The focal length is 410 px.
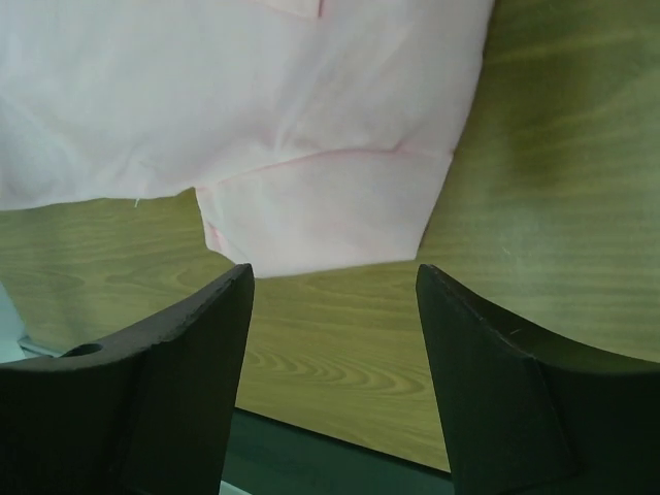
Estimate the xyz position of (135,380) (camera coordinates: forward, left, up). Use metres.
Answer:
(0.068, 0.034, -0.022)

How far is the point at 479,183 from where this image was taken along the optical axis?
0.21m

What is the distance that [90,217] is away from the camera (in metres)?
0.47

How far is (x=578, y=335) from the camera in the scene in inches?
8.04

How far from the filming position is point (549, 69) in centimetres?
17.4

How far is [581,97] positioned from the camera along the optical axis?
171 mm

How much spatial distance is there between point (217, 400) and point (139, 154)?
0.32m

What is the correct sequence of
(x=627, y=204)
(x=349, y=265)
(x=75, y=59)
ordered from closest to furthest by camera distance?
1. (x=627, y=204)
2. (x=349, y=265)
3. (x=75, y=59)

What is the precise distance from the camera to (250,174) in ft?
0.92

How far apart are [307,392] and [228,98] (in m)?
0.24

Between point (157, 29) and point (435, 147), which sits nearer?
point (435, 147)

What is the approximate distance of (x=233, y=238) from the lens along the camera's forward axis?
0.30 m

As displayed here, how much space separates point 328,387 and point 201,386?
0.817 feet

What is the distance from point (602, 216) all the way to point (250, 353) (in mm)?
302

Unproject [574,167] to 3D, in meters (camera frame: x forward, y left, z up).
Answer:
(0.181, -0.109, 0.037)

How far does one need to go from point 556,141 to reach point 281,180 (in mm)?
163

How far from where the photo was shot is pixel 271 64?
25.0 centimetres

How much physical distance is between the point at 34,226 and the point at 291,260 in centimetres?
49.8

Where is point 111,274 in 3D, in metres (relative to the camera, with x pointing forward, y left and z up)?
(0.486, 0.271, -0.030)

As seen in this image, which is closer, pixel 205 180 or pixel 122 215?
pixel 205 180

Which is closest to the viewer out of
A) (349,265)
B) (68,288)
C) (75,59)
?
(349,265)

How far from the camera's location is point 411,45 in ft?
0.64

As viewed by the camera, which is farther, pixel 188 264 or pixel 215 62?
pixel 188 264
